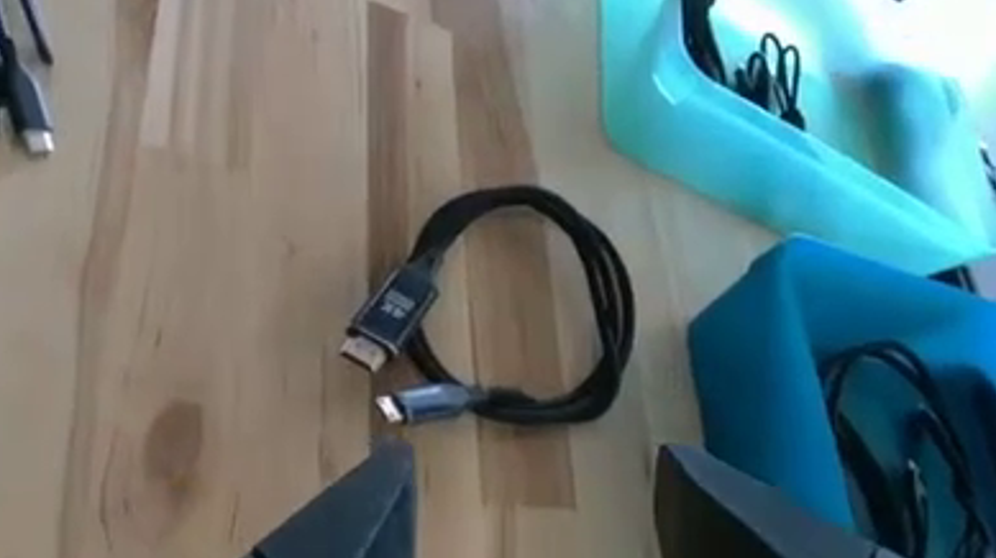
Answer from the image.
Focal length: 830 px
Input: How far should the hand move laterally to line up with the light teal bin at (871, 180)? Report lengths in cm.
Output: right 19.7
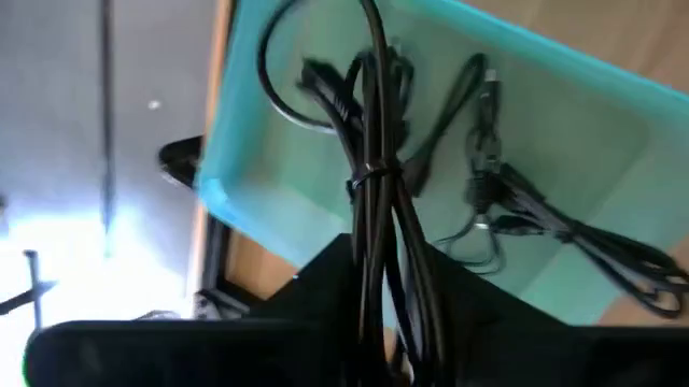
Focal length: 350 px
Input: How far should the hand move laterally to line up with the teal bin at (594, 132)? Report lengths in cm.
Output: right 14.2
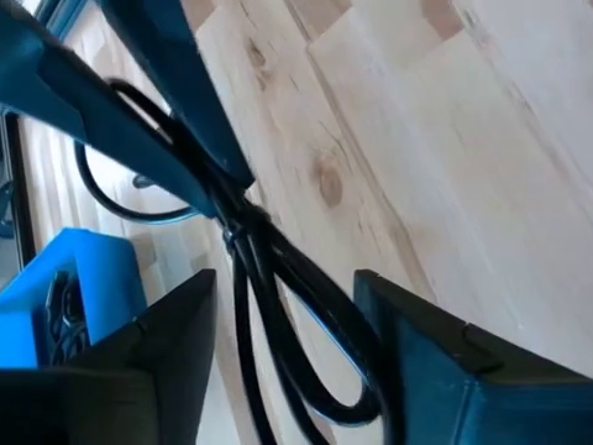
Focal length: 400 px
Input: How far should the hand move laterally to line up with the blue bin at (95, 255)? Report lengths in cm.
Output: left 15.9
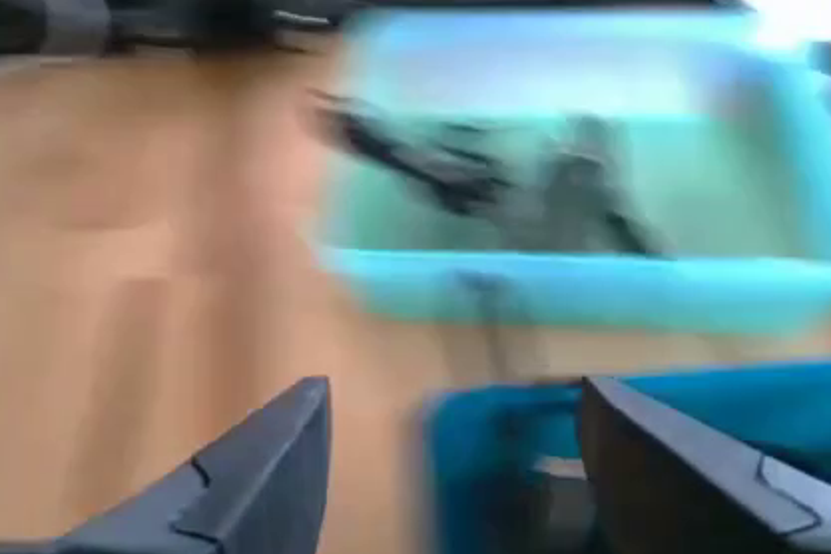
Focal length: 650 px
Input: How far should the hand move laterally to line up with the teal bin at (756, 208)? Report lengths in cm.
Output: right 19.1
